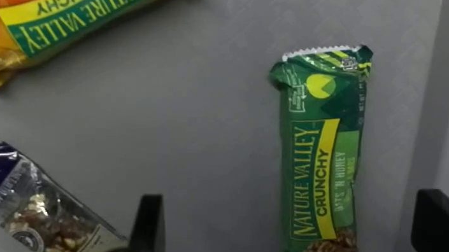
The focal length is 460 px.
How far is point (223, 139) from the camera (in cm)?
25.5
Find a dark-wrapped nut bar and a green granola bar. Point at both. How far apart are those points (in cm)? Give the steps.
Dark-wrapped nut bar: at (45, 209), depth ≈ 24.5 cm
Green granola bar: at (321, 169), depth ≈ 23.5 cm
Difference across the image ≈ 14.5 cm
Depth difference = 24.5 - 23.5 = 1.0 cm
Straight-line distance = √(difference across the image² + depth difference²) = √(14.5² + 1.0²) = 14.5 cm
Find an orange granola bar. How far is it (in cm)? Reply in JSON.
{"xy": [69, 1], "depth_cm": 20.2}
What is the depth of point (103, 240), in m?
0.254
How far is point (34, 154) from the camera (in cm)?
25.0
